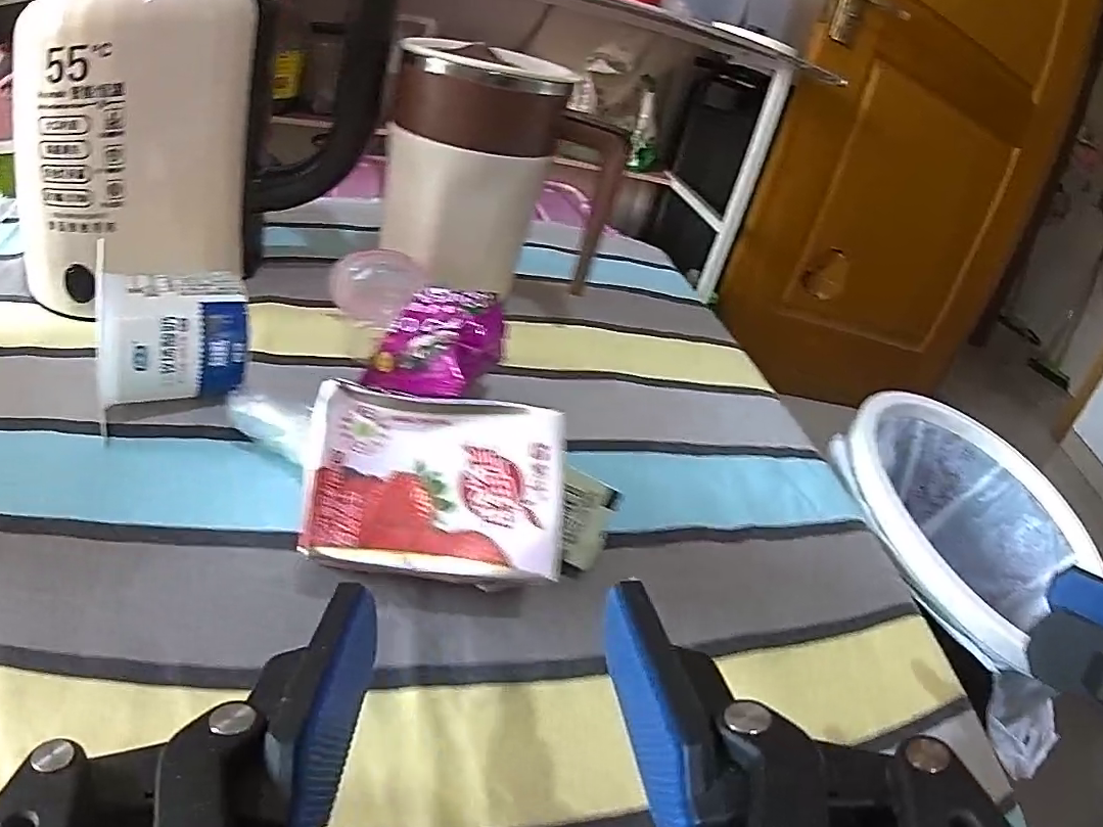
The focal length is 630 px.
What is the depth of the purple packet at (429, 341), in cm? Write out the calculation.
Physical size ~ 4.9 cm
Edges: (384, 336), (501, 350)
Apparent size = sqrt((501 - 384)**2 + (350 - 336)**2) = 118 px
Depth = focal length * physical size / apparent size = 630 * 4.9 / 118 = 26.2 cm
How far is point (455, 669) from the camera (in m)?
0.176
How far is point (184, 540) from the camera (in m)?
0.186
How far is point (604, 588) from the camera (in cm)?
21.1
